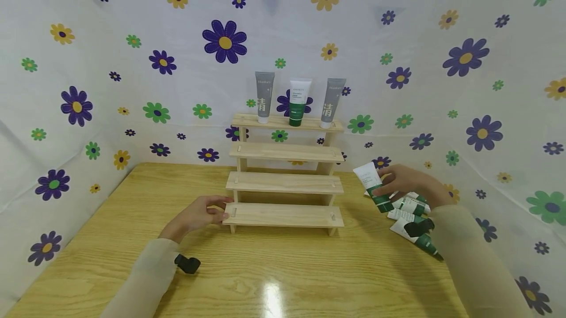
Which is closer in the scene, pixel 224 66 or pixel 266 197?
pixel 224 66

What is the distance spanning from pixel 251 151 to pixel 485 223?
60.7cm

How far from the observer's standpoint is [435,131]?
67.2 centimetres

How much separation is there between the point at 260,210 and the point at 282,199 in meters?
0.10

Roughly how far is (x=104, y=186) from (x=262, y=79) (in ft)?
1.80

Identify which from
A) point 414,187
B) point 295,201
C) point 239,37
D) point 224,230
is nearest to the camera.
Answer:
point 414,187

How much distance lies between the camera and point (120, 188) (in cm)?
66.5

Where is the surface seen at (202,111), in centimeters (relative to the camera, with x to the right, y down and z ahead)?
(-22.4, -15.0, 61.4)

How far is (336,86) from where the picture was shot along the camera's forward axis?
505mm

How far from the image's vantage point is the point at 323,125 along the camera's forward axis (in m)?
0.58

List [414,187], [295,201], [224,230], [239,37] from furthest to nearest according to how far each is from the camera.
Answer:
[295,201], [224,230], [239,37], [414,187]

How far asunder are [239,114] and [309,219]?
36.4 centimetres

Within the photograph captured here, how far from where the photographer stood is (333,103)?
0.53 meters

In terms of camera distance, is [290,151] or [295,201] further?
[295,201]

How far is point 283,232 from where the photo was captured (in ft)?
1.83

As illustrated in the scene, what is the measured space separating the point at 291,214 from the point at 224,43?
1.563 ft

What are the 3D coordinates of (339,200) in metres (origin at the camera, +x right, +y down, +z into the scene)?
(0.176, 0.140, 0.664)

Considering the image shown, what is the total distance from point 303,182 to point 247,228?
19.5cm

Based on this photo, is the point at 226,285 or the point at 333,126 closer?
the point at 226,285

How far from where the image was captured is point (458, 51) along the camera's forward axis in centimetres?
51.8

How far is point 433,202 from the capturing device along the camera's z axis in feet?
1.35

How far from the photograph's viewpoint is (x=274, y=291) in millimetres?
444

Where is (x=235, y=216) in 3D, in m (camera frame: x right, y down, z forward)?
(-0.114, 0.157, 0.529)
